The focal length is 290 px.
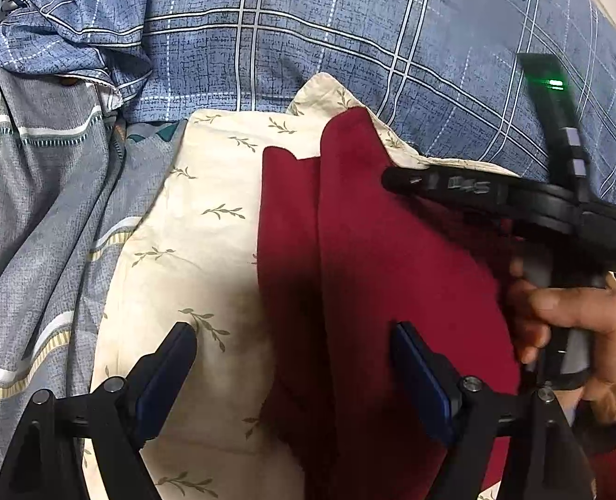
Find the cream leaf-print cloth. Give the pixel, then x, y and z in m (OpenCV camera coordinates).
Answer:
[196, 241], at (-0.059, -0.004, 0.144)

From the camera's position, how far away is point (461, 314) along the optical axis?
0.13 meters

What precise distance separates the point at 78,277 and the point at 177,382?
89 mm

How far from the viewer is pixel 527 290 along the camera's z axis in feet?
0.42

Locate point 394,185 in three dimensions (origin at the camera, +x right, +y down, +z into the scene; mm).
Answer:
(48, -36, 153)

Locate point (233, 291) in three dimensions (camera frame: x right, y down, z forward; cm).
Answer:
(-3.4, 1.9, 12.9)

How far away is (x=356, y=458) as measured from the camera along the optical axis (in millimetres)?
85

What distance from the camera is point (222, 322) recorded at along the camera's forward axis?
12.0cm

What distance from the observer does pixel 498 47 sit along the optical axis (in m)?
0.20

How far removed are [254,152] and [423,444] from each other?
0.20 m

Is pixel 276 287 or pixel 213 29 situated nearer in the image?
pixel 276 287

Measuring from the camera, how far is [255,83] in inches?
8.87

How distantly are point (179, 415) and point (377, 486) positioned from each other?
0.275 feet

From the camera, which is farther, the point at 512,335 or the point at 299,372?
the point at 512,335

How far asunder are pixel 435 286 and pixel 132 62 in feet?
0.97

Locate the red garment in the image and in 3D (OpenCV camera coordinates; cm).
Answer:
[382,297], at (3.3, 2.1, 12.2)

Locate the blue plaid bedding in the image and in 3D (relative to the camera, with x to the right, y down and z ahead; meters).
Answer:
(308, 37), at (0.002, -0.183, 0.197)

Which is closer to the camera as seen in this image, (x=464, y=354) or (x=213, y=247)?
(x=464, y=354)

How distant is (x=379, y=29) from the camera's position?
0.20 m

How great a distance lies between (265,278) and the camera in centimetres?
12.8
